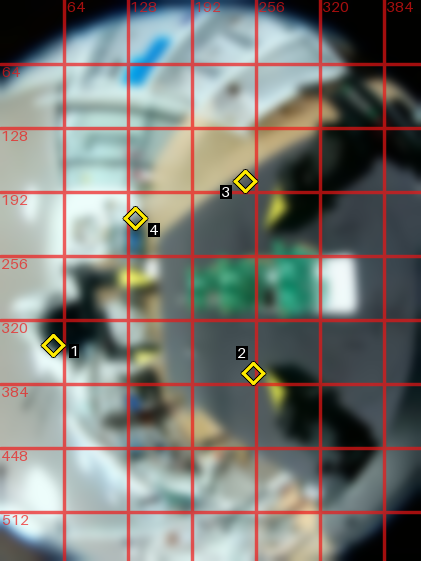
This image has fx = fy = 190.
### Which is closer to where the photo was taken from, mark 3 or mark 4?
mark 3

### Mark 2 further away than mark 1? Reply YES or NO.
YES

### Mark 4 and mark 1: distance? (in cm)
428.3 cm

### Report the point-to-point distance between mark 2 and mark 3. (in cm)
41.5 cm

